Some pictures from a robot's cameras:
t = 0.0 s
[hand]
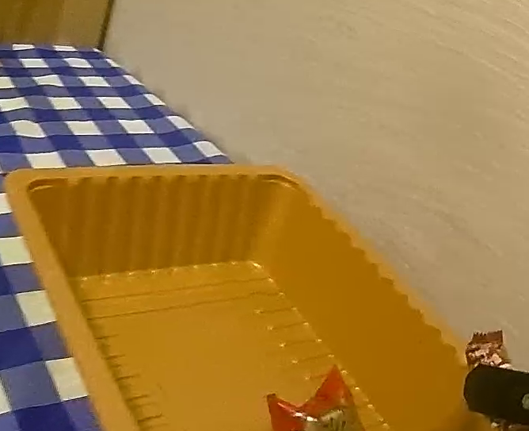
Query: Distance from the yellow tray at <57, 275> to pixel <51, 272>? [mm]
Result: 3 mm
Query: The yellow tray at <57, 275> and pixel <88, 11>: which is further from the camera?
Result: pixel <88, 11>
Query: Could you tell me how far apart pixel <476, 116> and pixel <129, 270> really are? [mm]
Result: 252 mm
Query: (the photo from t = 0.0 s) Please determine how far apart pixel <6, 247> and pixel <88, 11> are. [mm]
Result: 444 mm
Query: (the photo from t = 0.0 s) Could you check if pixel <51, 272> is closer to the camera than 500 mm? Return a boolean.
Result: true
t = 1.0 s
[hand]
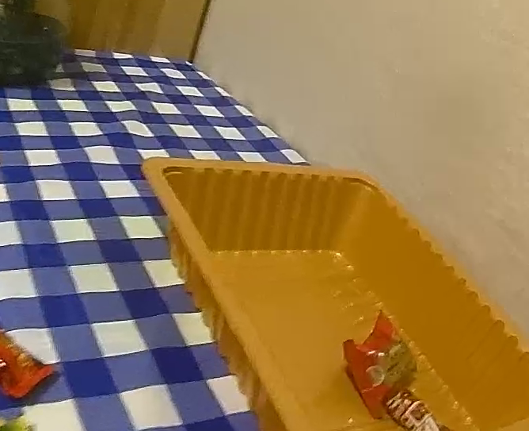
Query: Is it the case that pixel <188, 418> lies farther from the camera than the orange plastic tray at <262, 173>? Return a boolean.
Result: false
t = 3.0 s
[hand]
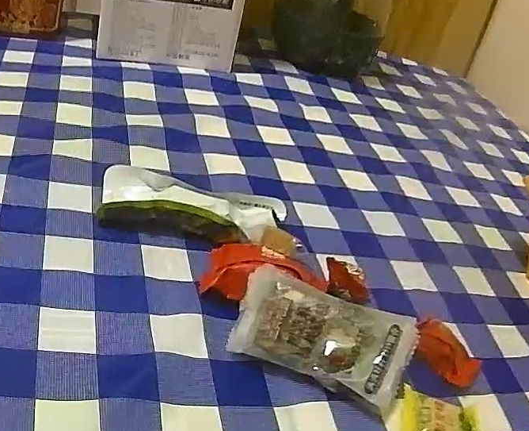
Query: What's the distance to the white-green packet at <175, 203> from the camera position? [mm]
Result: 334 mm
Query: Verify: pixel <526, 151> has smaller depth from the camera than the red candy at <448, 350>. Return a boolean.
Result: false
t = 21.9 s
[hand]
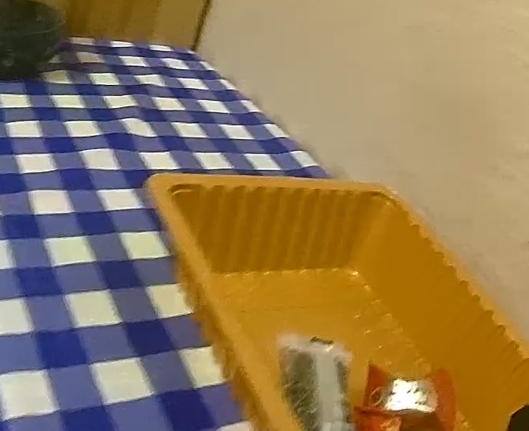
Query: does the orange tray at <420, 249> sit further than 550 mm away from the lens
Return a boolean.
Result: false
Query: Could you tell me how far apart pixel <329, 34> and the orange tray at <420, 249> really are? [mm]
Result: 269 mm
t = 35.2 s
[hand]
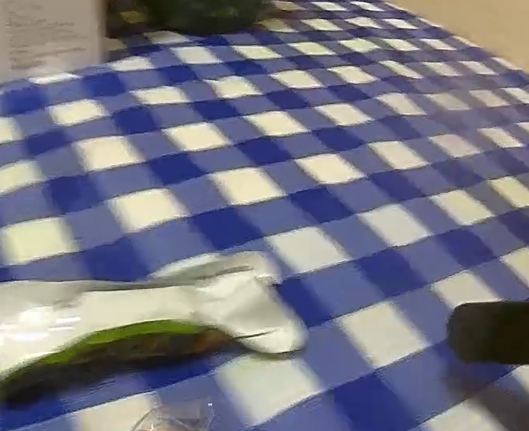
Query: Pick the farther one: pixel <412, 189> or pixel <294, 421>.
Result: pixel <412, 189>
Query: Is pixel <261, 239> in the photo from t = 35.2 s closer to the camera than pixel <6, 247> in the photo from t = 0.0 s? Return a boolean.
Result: true
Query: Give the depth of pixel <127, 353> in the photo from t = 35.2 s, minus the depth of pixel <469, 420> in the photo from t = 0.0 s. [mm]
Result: -106 mm
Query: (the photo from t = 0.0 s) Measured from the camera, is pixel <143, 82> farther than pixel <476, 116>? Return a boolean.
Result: true
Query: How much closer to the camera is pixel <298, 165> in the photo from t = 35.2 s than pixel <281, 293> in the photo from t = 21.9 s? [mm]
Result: 90 mm
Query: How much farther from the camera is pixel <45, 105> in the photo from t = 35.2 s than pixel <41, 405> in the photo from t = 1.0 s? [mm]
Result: 71 mm
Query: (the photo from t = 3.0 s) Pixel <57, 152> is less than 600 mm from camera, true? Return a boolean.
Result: true
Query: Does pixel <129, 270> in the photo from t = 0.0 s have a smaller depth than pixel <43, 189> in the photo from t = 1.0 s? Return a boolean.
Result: true
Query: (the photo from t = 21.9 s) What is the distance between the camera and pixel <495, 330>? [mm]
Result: 371 mm
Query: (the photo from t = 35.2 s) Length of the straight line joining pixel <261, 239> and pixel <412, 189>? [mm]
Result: 107 mm
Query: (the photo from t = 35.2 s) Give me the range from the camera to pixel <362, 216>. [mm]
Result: 295 mm
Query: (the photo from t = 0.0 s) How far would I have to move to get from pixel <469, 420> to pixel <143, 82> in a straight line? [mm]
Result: 526 mm
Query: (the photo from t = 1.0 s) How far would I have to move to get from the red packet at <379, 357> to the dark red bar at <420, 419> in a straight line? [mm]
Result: 47 mm
